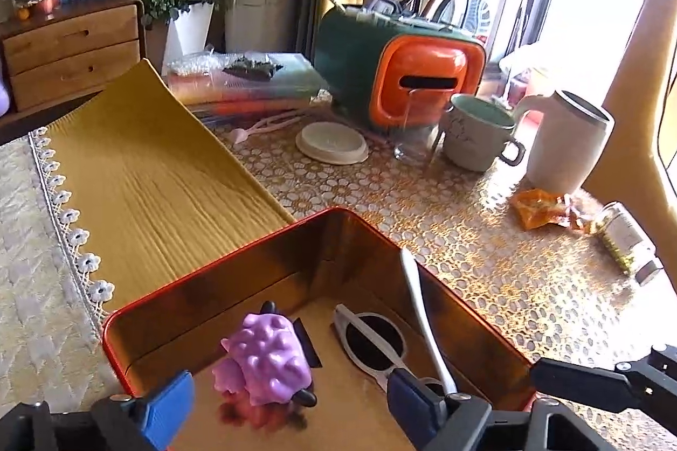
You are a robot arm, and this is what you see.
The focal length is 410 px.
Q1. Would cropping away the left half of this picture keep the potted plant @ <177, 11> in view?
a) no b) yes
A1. a)

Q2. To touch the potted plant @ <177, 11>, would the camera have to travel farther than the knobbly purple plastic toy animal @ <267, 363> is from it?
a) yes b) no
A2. a)

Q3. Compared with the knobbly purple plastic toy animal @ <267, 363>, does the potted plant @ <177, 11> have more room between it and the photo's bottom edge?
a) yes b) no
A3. a)

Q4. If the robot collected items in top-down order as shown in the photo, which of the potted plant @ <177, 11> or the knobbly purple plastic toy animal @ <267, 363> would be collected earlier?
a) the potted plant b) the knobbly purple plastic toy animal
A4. a)

